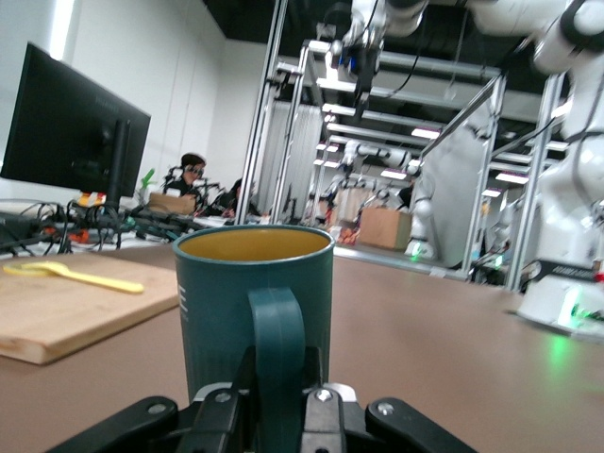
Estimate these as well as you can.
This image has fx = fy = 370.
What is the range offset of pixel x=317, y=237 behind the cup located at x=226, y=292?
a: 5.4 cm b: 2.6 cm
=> a
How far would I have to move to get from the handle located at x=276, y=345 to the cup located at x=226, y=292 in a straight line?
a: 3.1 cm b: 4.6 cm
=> a
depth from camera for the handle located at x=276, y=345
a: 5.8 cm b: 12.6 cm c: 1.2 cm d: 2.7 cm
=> b
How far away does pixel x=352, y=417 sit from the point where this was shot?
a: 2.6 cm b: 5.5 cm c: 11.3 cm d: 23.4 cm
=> c
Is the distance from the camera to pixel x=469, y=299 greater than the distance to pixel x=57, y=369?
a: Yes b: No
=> a
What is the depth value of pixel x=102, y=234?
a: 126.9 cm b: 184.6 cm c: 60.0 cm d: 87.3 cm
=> d
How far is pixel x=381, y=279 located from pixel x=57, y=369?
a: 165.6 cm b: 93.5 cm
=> b
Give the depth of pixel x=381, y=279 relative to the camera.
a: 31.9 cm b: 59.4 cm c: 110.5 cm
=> c
